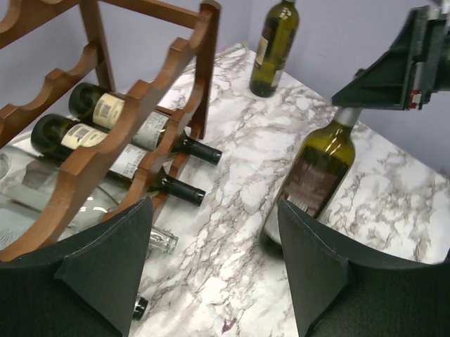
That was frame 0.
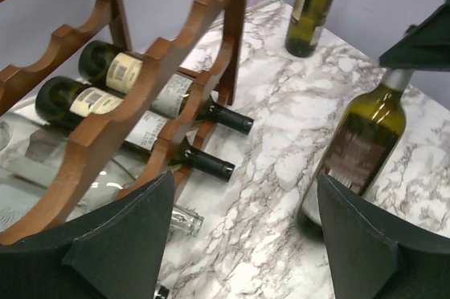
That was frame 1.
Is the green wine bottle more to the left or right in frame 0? Left.
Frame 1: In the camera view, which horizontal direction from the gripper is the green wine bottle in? Left.
